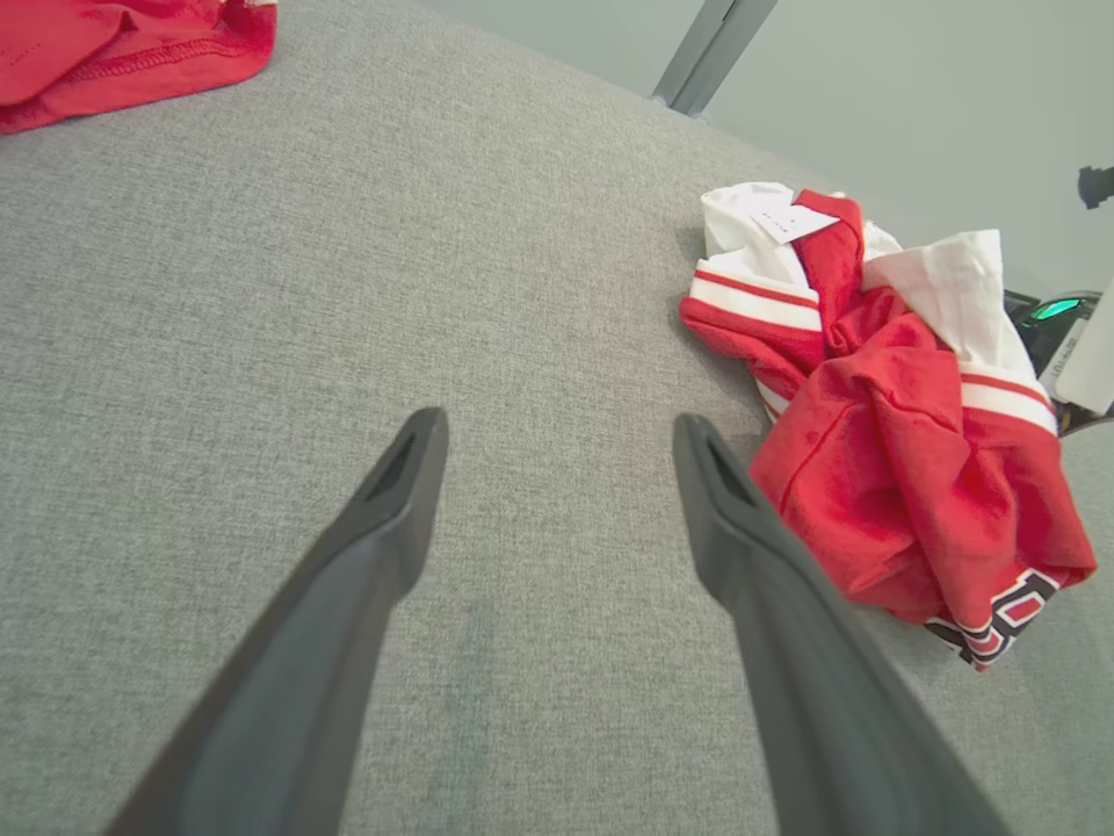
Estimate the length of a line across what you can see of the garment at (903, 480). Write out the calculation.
Actual size ~ 20.5 cm
Opposite edges: (812, 192), (956, 648)
Size in pixels = sqrt((956 - 812)**2 + (648 - 192)**2) = 478 px
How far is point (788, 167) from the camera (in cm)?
43.2
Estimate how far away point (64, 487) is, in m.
0.142
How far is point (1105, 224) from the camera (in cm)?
83.5
